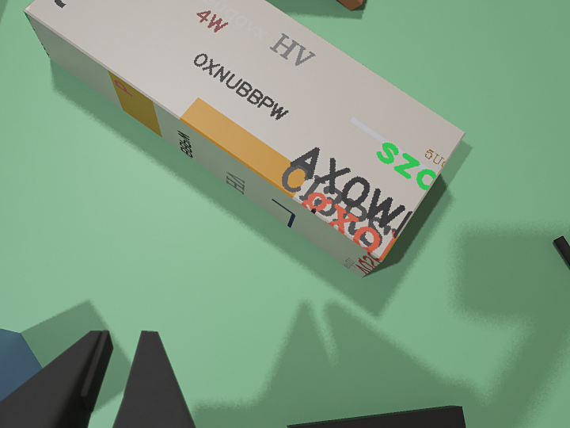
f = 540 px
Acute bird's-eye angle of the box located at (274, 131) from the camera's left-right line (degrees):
35
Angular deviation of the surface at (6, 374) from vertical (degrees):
0
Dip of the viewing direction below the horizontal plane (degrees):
72
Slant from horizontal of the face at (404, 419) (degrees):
0
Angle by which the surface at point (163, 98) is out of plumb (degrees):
90
